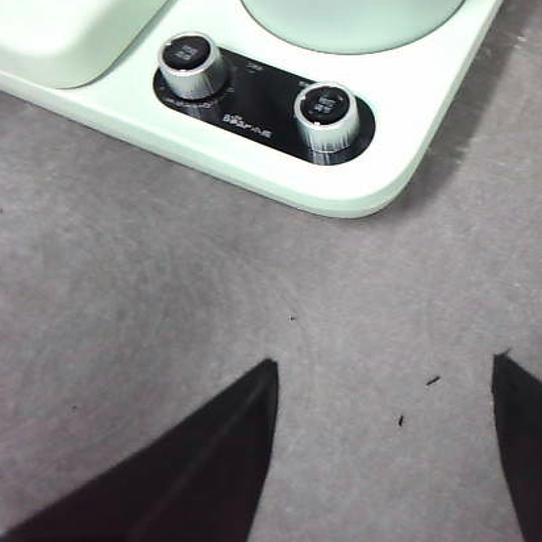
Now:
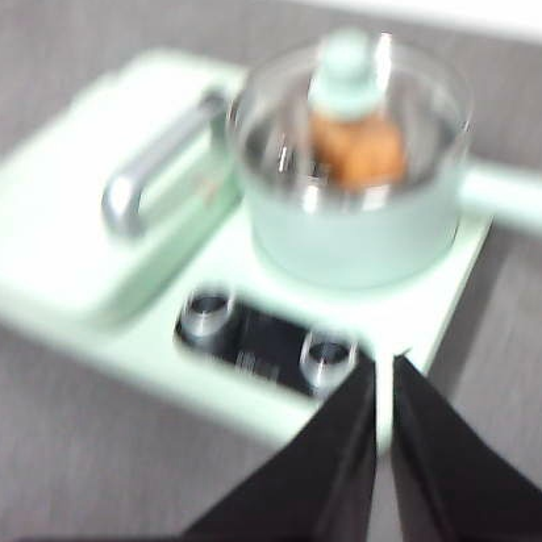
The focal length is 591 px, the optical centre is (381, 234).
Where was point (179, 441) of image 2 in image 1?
[172, 204]
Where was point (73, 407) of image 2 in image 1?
[57, 170]
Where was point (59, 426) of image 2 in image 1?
[46, 189]
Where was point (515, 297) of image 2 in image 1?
[533, 64]
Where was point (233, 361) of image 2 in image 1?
[220, 117]
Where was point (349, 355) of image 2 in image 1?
[347, 113]
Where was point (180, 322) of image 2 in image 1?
[159, 72]
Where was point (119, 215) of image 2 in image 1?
out of view
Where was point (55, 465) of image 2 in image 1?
[46, 225]
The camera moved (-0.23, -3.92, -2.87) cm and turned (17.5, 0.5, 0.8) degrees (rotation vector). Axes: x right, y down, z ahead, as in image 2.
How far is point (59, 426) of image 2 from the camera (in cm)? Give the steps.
Match in image 1: (46, 189)
Lens distortion: small
With the camera's turn undone = (46, 189) rotated by (-17.5, -0.5, -0.8) degrees = (31, 377)
Shift in y = 377 − 426 = -49 px
Pixels from centre = 377 − 234 = 143 px
Depth = (focal length × move down − pixels from centre × move ahead) / shift = (591 × (-3.92) − 143 × (-2.87)) / (-49) = (-2316.72 − (-410.41)) / (-49) = -1906.31 / (-49) = 38.9 cm
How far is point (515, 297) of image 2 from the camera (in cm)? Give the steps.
Match in image 1: (533, 64)
Lens distortion: small
With the camera's turn undone = (533, 64) rotated by (-17.5, -0.5, -0.8) degrees = (521, 247)
Shift in y = 247 − 297 = -50 px
Pixels from centre = 247 − 234 = 13 px
Depth = (focal length × move down − pixels from centre × move ahead) / shift = (591 × (-3.92) − 13 × (-2.87)) / (-50) = (-2316.72 − (-37.31)) / (-50) = -2279.41 / (-50) = 45.6 cm
